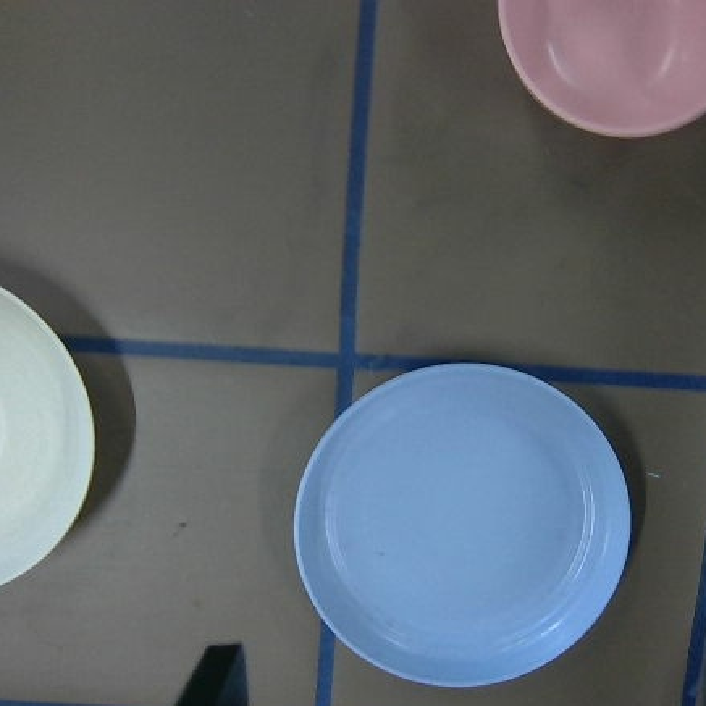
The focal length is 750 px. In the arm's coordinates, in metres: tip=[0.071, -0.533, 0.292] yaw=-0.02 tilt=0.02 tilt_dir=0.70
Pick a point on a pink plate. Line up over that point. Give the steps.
Pink plate: pixel (626, 68)
Where the gripper would land: (427, 435)
Gap right in the image ~ 0.117 m
Gap up in the image ~ 0.209 m
Image right, in the arm's axes = (cos(yaw), sin(yaw)) = (cos(-0.02), sin(-0.02)) = (1.000, -0.020)
Image up, in the arm's axes = (-sin(yaw), cos(yaw)) = (0.020, 1.000)
Move = gap right * image right + gap up * image up = 0.117 * (1.000, -0.020) + 0.209 * (0.020, 1.000) = (0.121, 0.207) m
Target = tip + move = (0.071, -0.533) + (0.121, 0.207) = (0.192, -0.326) m
Length of the move = sqrt(0.121**2 + 0.207**2) = 0.240 m
Already lined up (within 0.02 m)? 0.240 >= 0.02, so no
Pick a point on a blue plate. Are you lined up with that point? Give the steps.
Blue plate: pixel (464, 517)
Where the gripper would land: (427, 435)
Gap right in the image ~ 0.022 m
Gap up in the image ~ -0.053 m
Image right, in the arm's axes = (cos(yaw), sin(yaw)) = (cos(-0.02), sin(-0.02)) = (1.000, -0.020)
Image up, in the arm's axes = (-sin(yaw), cos(yaw)) = (0.020, 1.000)
Move = gap right * image right + gap up * image up = 0.022 * (1.000, -0.020) + (-0.053) * (0.020, 1.000) = (0.021, -0.053) m
Target = tip + move = (0.071, -0.533) + (0.021, -0.053) = (0.092, -0.586) m
Length of the move = sqrt(0.021**2 + (-0.053)**2) = 0.057 m
Lined up (within 0.02 m)? 0.057 >= 0.02, so no
